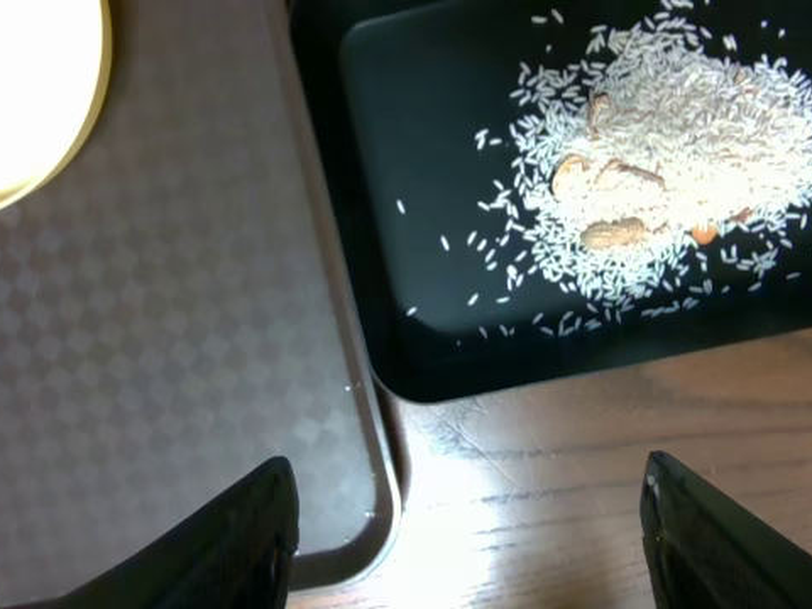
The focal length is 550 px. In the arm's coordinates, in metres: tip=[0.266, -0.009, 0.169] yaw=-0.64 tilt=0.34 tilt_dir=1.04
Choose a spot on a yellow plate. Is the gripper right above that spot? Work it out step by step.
Yellow plate: pixel (14, 53)
Going straight down, the gripper lands at: (474, 339)
Error right in the image ≈ -0.224 m
Error up in the image ≈ 0.140 m
Image right, in the arm's axes = (cos(yaw), sin(yaw)) = (cos(-0.64), sin(-0.64)) = (0.802, -0.597)
Image up, in the arm's axes = (-sin(yaw), cos(yaw)) = (0.597, 0.802)
Move = error right × image right + error up × image up = -0.224 × (0.802, -0.597) + 0.140 × (0.597, 0.802) = (-0.096, 0.246) m
Target = tip + move = (0.266, -0.009) + (-0.096, 0.246) = (0.170, 0.237) m
Length of the move = √((-0.096)² + 0.246²) = 0.264 m
Lined up (within 0.02 m)? 0.264 ≥ 0.02, so no
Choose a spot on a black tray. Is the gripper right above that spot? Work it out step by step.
Black tray: pixel (408, 61)
Going straight down, the gripper lands at: (474, 339)
Error right in the image ≈ -0.031 m
Error up in the image ≈ 0.133 m
Image right, in the arm's axes = (cos(yaw), sin(yaw)) = (cos(-0.64), sin(-0.64)) = (0.802, -0.597)
Image up, in the arm's axes = (-sin(yaw), cos(yaw)) = (0.597, 0.802)
Move = error right × image right + error up × image up = -0.031 × (0.802, -0.597) + 0.133 × (0.597, 0.802) = (0.055, 0.125) m
Target = tip + move = (0.266, -0.009) + (0.055, 0.125) = (0.321, 0.116) m
Length of the move = √(0.055² + 0.125²) = 0.137 m
Lined up (within 0.02 m)? 0.137 ≥ 0.02, so no
